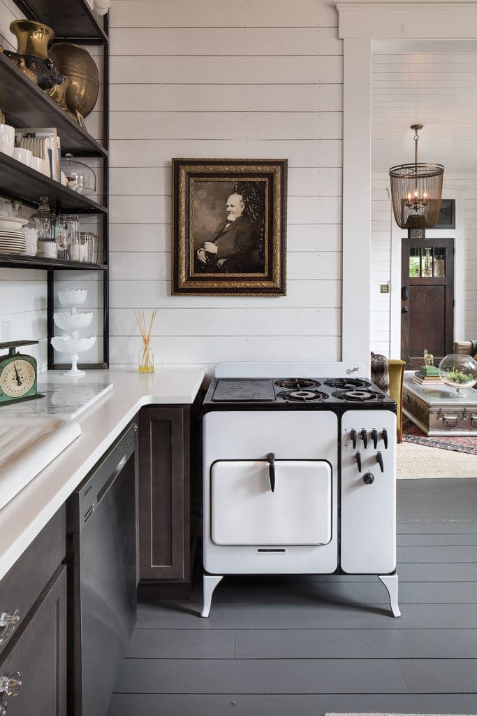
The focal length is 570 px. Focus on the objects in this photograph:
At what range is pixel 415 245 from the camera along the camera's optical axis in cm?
769

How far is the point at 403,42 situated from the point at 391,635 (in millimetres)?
2694

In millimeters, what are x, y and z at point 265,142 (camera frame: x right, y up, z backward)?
(133, 1073, -2869)

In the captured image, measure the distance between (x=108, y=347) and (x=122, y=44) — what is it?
1510 millimetres

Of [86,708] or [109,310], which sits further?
[109,310]

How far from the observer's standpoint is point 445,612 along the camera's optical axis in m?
2.26

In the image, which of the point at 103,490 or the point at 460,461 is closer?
the point at 103,490

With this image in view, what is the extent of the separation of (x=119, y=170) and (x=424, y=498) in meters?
2.58

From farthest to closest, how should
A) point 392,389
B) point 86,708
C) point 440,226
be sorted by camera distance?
point 440,226 > point 392,389 > point 86,708

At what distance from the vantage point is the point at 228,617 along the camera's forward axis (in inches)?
88.8

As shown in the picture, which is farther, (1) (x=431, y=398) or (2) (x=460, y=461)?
(1) (x=431, y=398)

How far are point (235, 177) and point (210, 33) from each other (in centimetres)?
71

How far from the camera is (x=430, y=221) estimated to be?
4.98 metres

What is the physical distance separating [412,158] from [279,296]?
4634 mm

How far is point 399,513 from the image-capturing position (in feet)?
10.7

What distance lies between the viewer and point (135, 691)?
1830 millimetres

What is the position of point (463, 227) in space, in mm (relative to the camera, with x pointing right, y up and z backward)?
(3010, 1744, -7688)

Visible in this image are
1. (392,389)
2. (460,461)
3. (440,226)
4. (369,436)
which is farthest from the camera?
(440,226)

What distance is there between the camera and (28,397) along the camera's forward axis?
2.12 m

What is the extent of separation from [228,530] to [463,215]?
22.0 feet

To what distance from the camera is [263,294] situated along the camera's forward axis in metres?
2.90

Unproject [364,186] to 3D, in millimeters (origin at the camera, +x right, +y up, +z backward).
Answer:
(629, 853, -2857)

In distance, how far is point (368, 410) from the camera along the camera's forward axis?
2.24 meters
